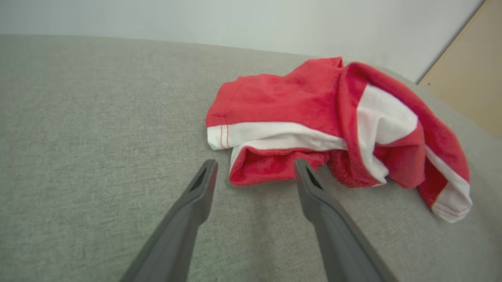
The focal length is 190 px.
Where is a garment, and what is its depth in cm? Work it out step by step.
Location: (333, 114)
Edges: (336, 177), (356, 62)
Apparent span = sqrt((356 - 336)^2 + (177 - 62)^2) = 117 px
Real span ≈ 8.3 cm
Depth = focal length * real span / apparent span = 190 * 8.3 / 117 = 13.5 cm
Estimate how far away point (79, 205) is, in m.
0.10
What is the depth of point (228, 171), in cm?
13.7
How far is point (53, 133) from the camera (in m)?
0.13
